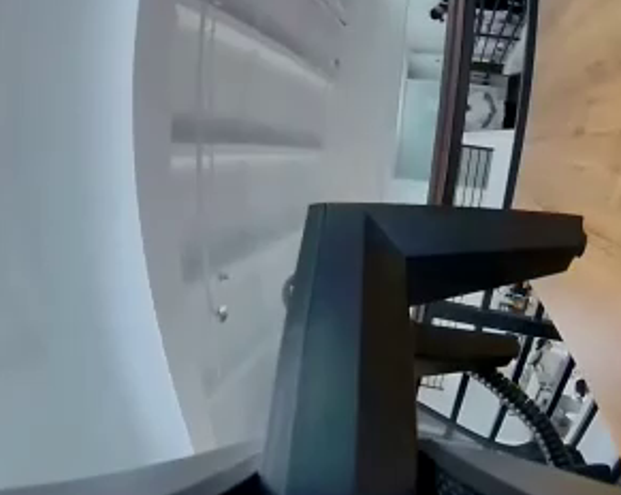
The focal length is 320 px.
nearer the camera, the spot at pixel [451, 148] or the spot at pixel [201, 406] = spot at pixel [451, 148]
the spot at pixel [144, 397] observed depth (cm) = 189
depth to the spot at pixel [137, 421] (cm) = 204
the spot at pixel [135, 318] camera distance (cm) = 166
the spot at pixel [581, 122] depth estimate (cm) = 37
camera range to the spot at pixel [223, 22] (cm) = 334
